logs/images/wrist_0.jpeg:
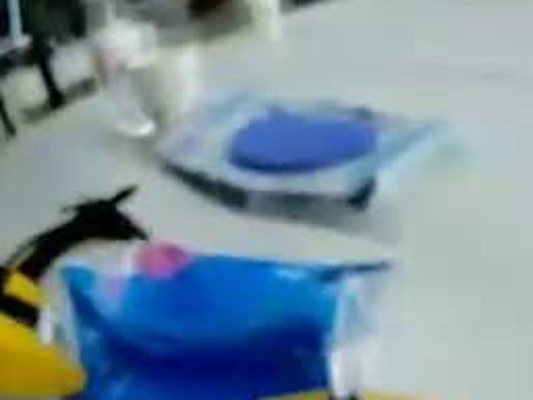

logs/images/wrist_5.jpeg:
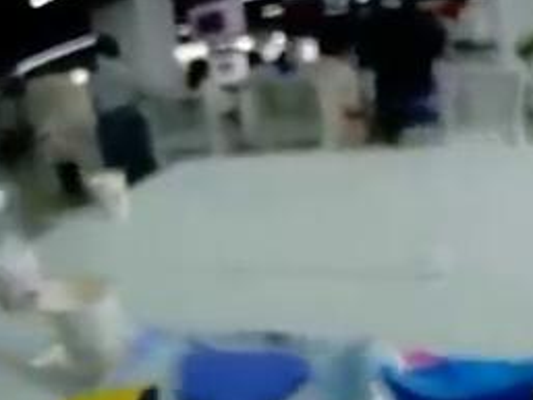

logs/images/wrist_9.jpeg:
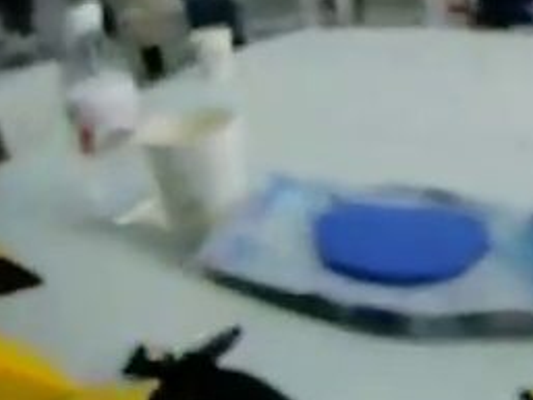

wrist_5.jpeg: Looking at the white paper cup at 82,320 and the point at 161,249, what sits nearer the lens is the white paper cup at 82,320.
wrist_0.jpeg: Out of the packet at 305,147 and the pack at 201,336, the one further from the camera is the packet.
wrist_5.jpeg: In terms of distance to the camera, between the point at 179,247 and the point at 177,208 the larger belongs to the point at 177,208.
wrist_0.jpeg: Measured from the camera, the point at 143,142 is 0.42 m away.
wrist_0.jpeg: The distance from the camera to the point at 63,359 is 0.15 m.
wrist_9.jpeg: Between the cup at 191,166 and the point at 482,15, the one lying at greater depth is the point at 482,15.
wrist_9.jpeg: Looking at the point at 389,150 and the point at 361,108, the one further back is the point at 361,108.
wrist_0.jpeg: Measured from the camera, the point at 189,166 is 0.31 m away.
